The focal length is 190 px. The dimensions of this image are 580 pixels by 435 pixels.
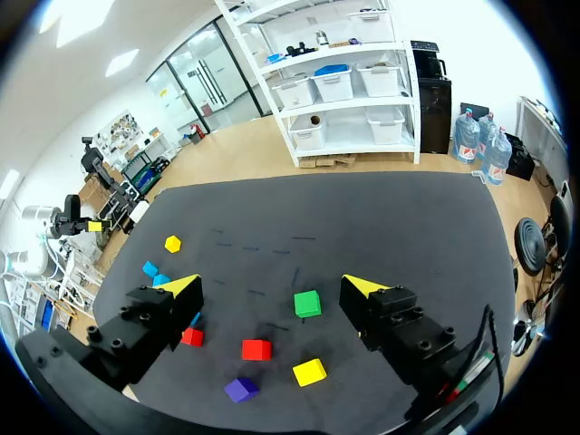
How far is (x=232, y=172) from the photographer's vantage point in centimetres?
217.6

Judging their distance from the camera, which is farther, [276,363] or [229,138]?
[229,138]

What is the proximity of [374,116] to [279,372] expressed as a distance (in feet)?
5.282

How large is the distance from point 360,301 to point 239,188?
1.593 feet

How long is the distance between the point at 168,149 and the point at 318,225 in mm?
4404

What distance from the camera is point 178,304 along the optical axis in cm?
7.5

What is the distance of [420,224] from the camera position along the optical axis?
10.24 inches

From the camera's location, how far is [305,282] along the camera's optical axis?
28.2 cm

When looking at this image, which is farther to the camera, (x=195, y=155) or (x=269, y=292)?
(x=195, y=155)

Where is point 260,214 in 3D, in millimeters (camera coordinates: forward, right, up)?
(428, -39, -7)

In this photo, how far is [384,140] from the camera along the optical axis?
125.6 centimetres

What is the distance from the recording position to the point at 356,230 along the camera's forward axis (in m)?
0.308

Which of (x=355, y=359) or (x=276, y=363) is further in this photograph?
(x=276, y=363)

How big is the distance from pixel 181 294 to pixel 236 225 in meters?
0.355

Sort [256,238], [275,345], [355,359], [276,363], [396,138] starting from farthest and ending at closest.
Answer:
[396,138] > [256,238] > [275,345] > [276,363] > [355,359]

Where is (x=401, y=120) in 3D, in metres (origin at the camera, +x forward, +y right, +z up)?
(1.077, 0.904, 0.670)

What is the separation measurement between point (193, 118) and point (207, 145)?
3.243 ft

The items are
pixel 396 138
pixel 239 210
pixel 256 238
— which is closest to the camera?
pixel 256 238

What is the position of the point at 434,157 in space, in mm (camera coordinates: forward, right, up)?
(1163, 1317, 454)

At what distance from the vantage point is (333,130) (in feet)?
5.386

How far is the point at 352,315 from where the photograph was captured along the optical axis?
8.4 cm

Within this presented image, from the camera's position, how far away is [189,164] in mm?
3032

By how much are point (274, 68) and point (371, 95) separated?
0.720 metres
